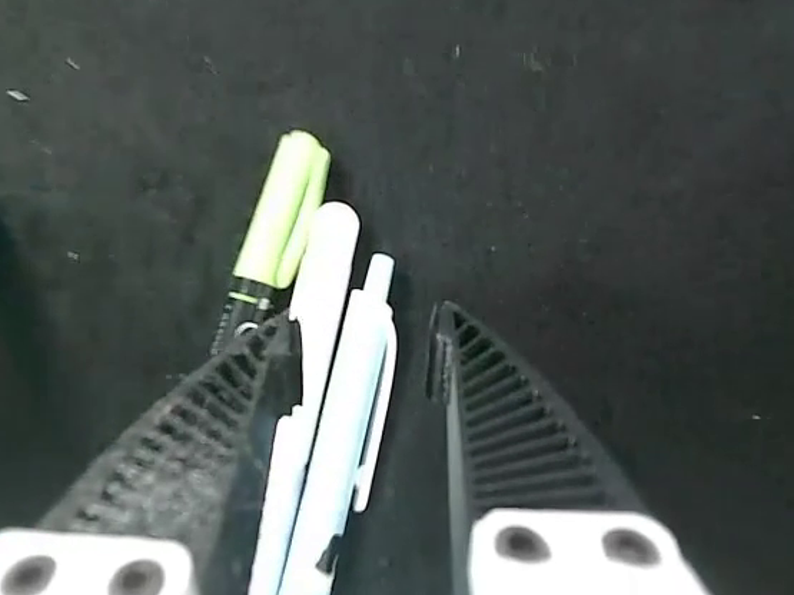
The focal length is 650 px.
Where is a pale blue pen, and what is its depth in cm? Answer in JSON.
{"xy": [351, 431], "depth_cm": 15.5}
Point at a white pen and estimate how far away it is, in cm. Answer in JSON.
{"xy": [321, 273], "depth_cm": 16.3}
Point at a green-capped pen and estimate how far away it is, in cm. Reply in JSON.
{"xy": [281, 210], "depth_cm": 16.7}
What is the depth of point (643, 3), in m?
0.170
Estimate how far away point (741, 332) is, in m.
0.144
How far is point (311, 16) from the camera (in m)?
0.195
